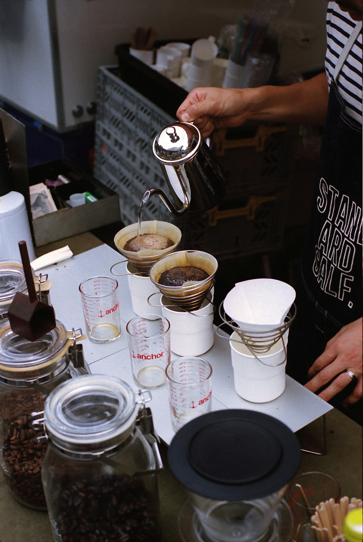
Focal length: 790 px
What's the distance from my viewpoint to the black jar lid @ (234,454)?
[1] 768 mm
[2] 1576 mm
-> [1]
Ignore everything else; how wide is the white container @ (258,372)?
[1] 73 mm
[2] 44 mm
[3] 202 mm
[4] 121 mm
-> [1]
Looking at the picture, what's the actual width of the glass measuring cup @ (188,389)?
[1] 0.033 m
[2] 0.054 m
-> [2]
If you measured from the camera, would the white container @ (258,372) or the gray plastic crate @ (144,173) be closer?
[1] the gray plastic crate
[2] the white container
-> [2]
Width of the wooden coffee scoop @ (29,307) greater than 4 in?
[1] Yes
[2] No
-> [2]
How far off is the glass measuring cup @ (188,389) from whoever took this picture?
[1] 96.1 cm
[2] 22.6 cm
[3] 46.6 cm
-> [1]
